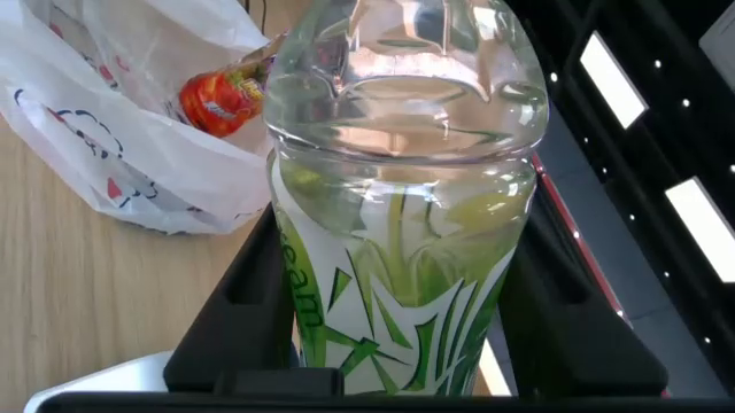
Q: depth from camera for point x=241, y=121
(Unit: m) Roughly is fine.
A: 0.37m
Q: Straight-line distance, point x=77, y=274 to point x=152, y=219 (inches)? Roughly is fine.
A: 2in
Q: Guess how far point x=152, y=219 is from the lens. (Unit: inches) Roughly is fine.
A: 9in
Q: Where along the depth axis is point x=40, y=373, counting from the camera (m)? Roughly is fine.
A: 0.16m
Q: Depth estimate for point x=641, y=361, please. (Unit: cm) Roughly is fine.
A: 7cm
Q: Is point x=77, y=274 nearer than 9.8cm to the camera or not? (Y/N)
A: N
